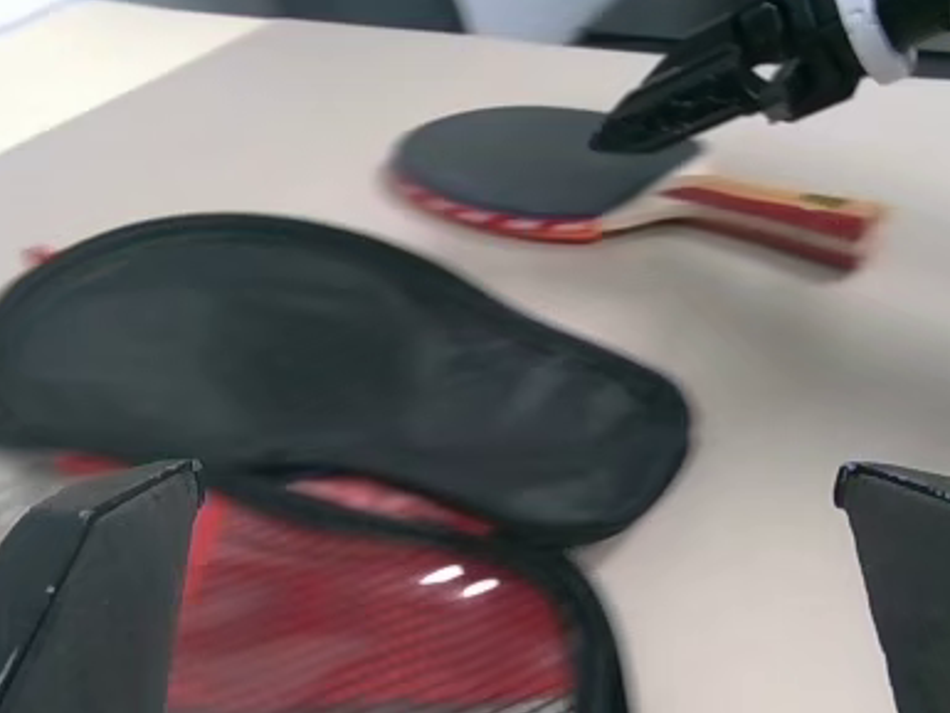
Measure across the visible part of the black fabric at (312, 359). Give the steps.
Actual span ≈ 27.2 cm
Opposite edges: (1, 299), (686, 432)
Apparent span = √((686 − 1)² + (432 − 299)²) = 698 px
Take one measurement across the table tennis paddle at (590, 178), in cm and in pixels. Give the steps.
Actual span ≈ 24.5 cm
Opposite edges: (391, 159), (877, 206)
Apparent span = √((877 − 391)² + (206 − 159)²) = 488 px
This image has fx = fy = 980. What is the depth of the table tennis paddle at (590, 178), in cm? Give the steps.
Depth = focal length × actual span ÷ apparent span = 980 × 24.5 ÷ 488 = 49.2 cm
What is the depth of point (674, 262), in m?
0.45
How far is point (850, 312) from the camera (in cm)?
40.8
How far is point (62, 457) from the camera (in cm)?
30.3
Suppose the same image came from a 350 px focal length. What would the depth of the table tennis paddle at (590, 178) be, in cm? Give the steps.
Depth = focal length × actual span ÷ apparent span = 350 × 24.5 ÷ 488 = 17.6 cm
